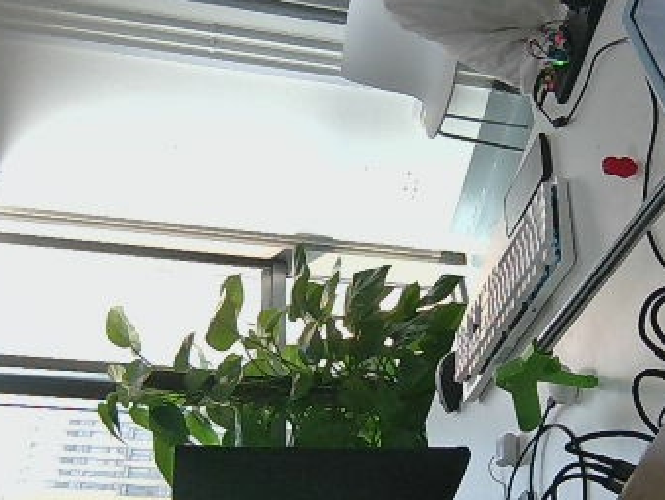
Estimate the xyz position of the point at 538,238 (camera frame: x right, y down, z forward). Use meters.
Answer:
(0.260, -0.015, 1.139)

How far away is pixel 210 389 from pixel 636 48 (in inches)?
92.23

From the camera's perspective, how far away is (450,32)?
5.089 feet

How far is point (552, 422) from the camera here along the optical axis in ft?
3.613

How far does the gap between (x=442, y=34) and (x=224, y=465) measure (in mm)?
896

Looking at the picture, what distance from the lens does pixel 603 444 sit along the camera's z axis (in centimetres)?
92.6

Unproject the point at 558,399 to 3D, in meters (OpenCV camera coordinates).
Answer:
(0.271, 0.179, 1.069)

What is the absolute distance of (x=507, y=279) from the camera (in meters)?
1.245

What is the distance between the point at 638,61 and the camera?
3.217 ft

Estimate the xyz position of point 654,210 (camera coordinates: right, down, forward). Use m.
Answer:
(0.275, -0.034, 0.765)

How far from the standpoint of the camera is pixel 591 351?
1.005 meters

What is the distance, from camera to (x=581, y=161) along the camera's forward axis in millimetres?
1102

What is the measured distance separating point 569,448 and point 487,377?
0.568m

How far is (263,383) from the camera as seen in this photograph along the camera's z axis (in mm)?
3057

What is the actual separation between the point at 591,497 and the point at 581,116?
46.8 cm

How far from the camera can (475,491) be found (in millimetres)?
1384
